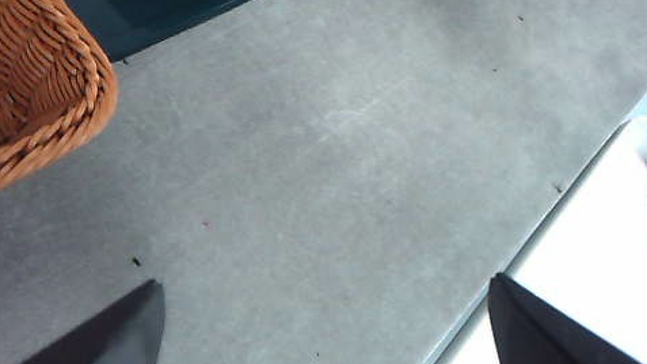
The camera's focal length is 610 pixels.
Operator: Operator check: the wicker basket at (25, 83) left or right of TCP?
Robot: Left
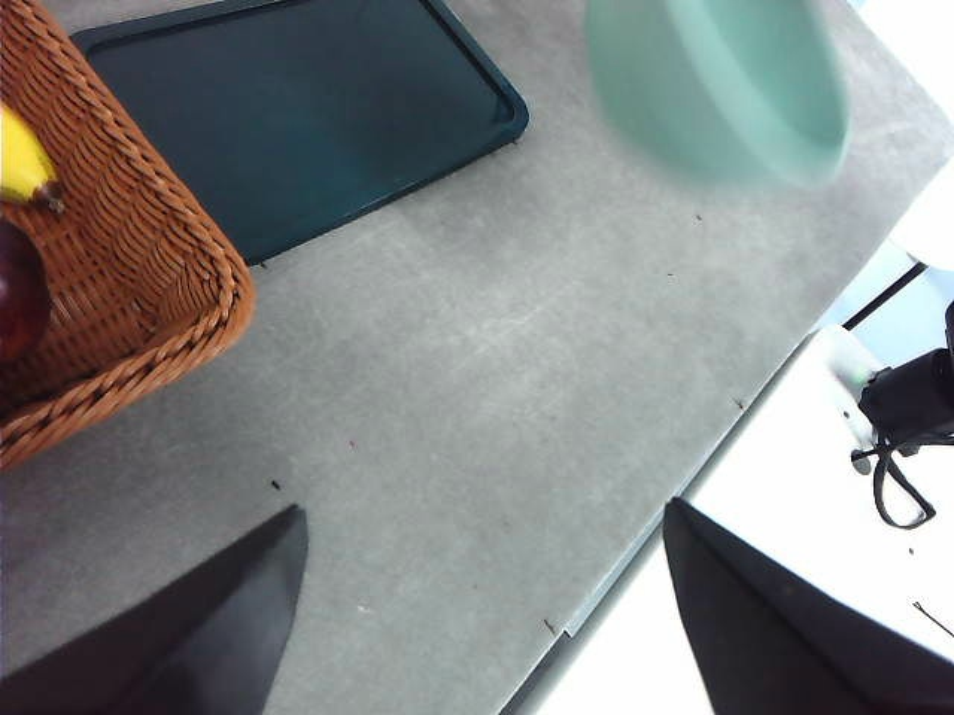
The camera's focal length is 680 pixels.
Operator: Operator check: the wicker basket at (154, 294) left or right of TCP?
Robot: Left
